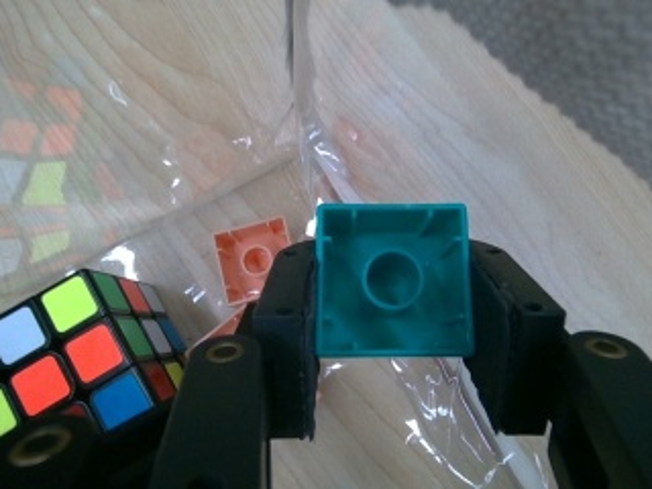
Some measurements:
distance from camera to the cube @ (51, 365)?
Its depth is about 14.2cm.
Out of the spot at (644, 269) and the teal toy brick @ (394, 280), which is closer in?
The teal toy brick @ (394, 280) is closer to the camera.
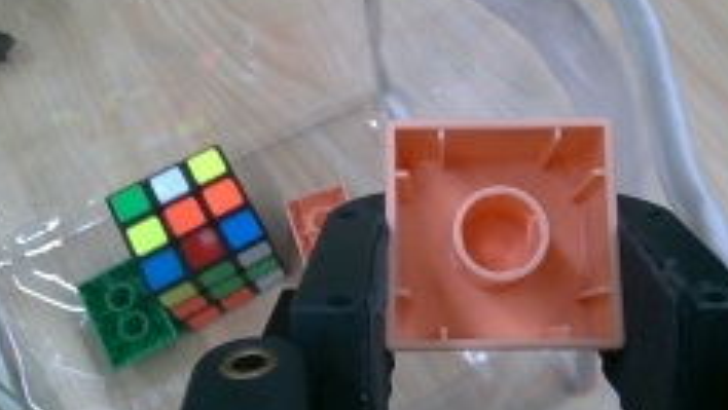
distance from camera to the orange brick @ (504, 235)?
Its depth is about 10.0cm.
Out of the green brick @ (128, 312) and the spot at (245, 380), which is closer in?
The spot at (245, 380) is closer to the camera.
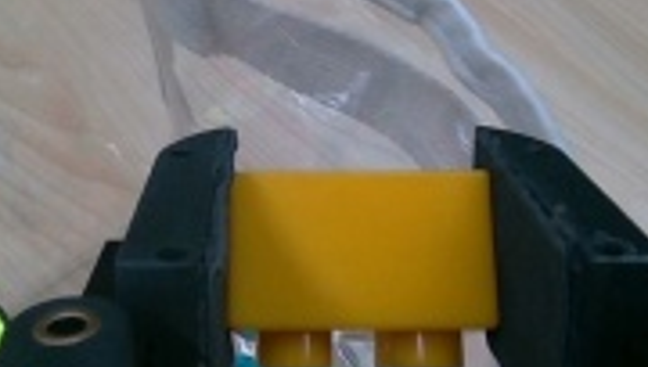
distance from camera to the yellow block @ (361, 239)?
Its depth is about 9.6cm.
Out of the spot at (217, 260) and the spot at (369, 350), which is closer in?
The spot at (217, 260) is closer to the camera.
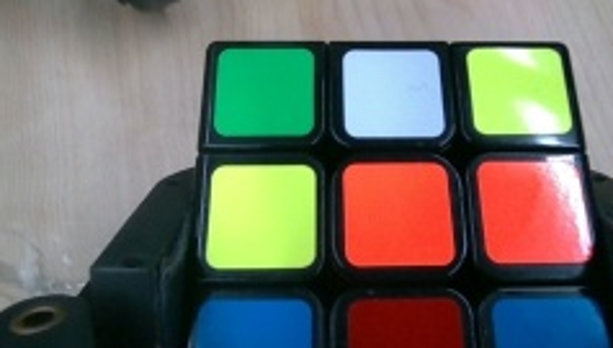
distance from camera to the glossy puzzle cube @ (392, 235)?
Its depth is about 7.5cm.
